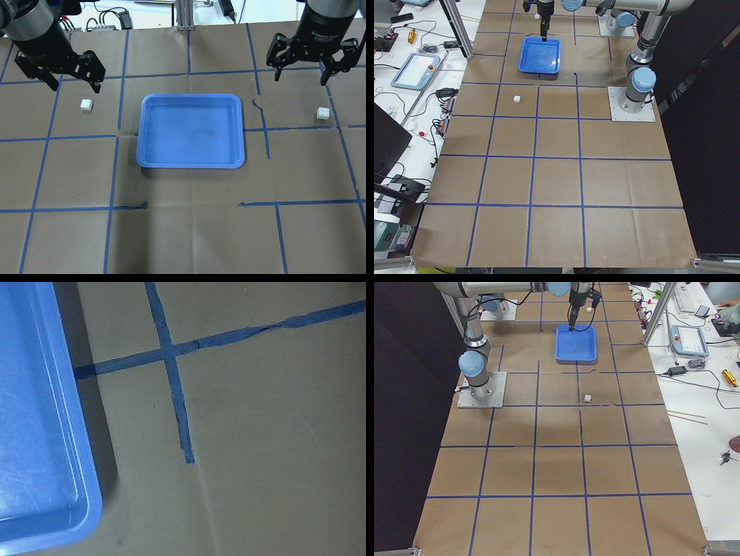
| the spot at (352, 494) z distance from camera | 482 millimetres. |
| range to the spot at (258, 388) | 458 millimetres. |
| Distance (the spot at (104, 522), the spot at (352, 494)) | 232 millimetres. |
